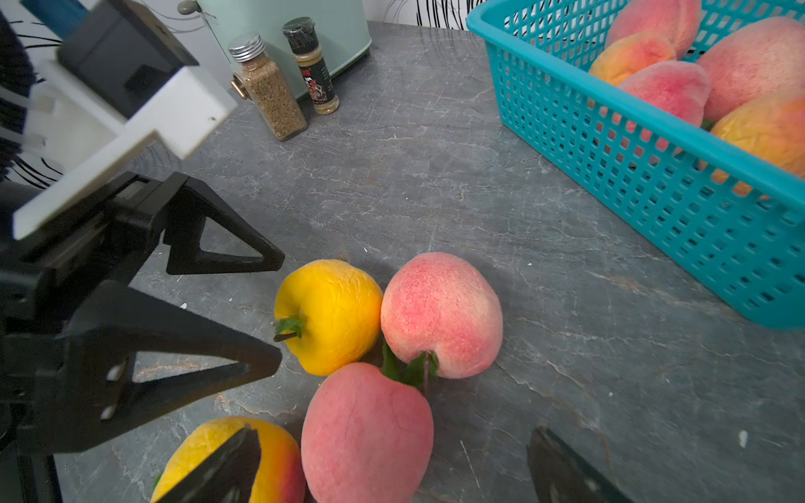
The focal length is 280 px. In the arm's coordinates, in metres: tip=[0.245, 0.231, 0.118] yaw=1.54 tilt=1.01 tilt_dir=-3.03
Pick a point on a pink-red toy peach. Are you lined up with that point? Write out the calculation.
Pink-red toy peach: at (440, 309)
Spot straight below the gripper: (424, 417)
Gap right in the image ≈ 0.015 m
Gap up in the image ≈ 0.048 m
Image right, in the arm's axes = (cos(yaw), sin(yaw)) = (cos(1.54), sin(1.54)) = (0.031, 1.000)
Image up, in the arm's axes = (-sin(yaw), cos(yaw)) = (-1.000, 0.031)
Move = gap right * image right + gap up * image up = 0.015 * (0.031, 1.000) + 0.048 * (-1.000, 0.031) = (-0.048, 0.016) m
Goal = tip + move = (0.245, 0.231) + (-0.048, 0.016) = (0.197, 0.247) m
Length of the move = sqrt((-0.048)^2 + 0.016^2) = 0.051 m
Lined up (within 0.02 m)? 0.051 >= 0.02, so no
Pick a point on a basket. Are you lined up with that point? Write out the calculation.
Basket: at (708, 213)
Spot straight below the gripper: (424, 417)
Gap right in the image ≈ 0.174 m
Gap up in the image ≈ 0.098 m
Image right, in the arm's axes = (cos(yaw), sin(yaw)) = (cos(1.54), sin(1.54)) = (0.031, 1.000)
Image up, in the arm's axes = (-sin(yaw), cos(yaw)) = (-1.000, 0.031)
Move = gap right * image right + gap up * image up = 0.174 * (0.031, 1.000) + 0.098 * (-1.000, 0.031) = (-0.093, 0.177) m
Goal = tip + move = (0.245, 0.231) + (-0.093, 0.177) = (0.152, 0.408) m
Length of the move = sqrt((-0.093)^2 + 0.177^2) = 0.200 m
Lined up (within 0.02 m)? 0.200 >= 0.02, so no
